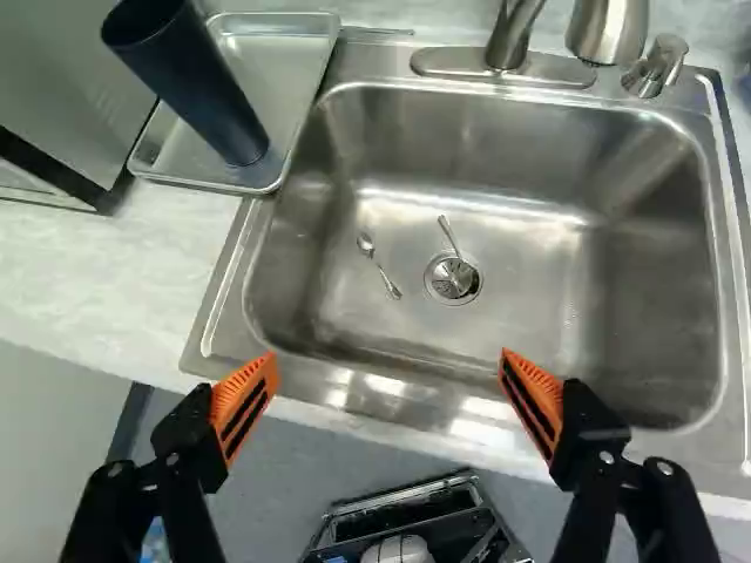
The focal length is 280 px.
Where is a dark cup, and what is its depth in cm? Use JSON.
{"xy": [160, 38], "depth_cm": 22.9}
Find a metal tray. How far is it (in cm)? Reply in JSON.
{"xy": [277, 53], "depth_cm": 44.8}
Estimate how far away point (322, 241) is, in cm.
53.0
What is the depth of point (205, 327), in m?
0.338
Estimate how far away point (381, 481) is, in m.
1.036
